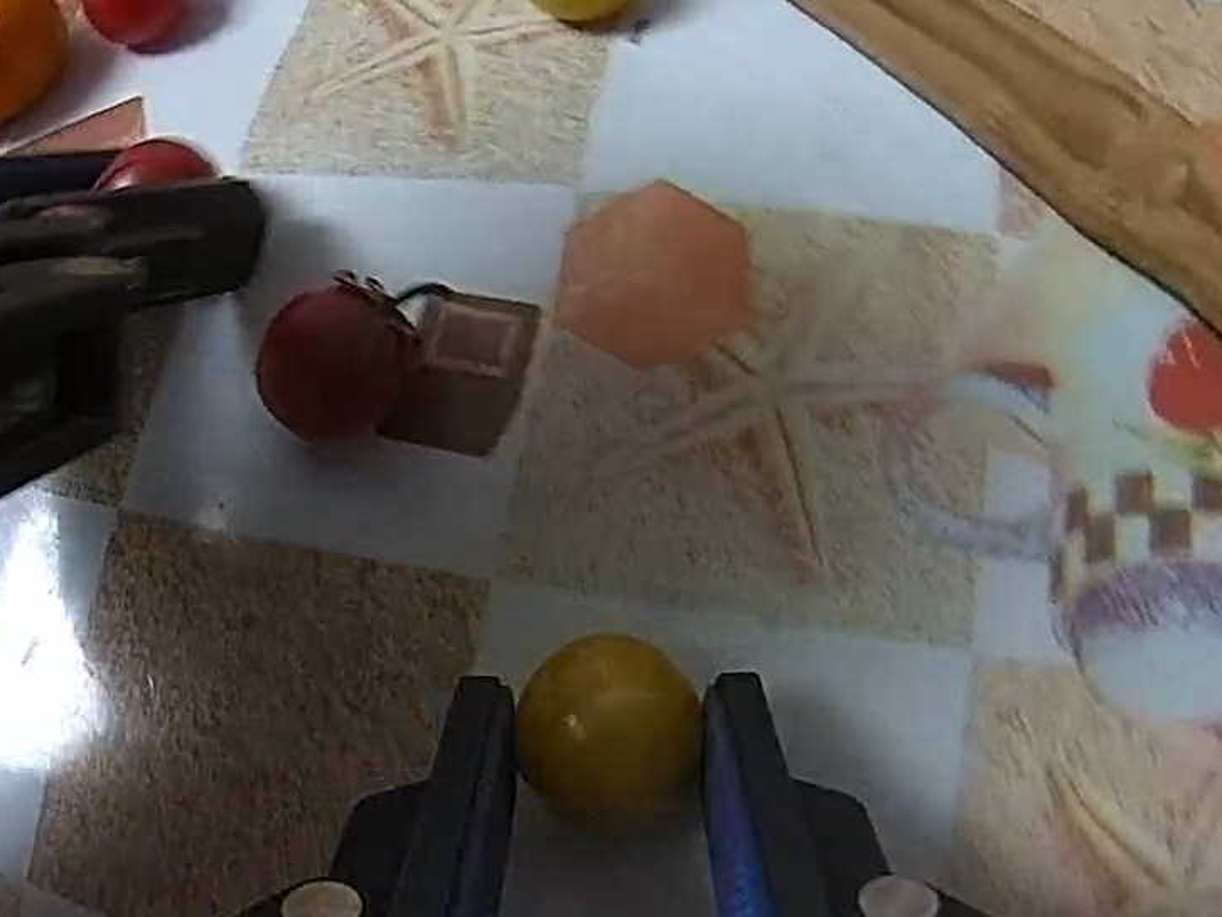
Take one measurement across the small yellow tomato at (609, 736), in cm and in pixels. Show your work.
Physical size ~ 2.3 cm
Edge pixels: (609, 634), (609, 830)
Size in the image = 830 - 634 = 196 px
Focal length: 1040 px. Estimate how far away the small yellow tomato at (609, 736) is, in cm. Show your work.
Depth = focal length * physical size / size in the image = 1040 * 2.3 / 196 = 12.2 cm
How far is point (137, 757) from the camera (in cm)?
14.2
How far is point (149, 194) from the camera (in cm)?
13.7
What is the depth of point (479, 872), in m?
0.087
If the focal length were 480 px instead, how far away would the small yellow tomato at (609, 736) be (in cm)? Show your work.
Depth = focal length * physical size / size in the image = 480 * 2.3 / 196 = 5.6 cm
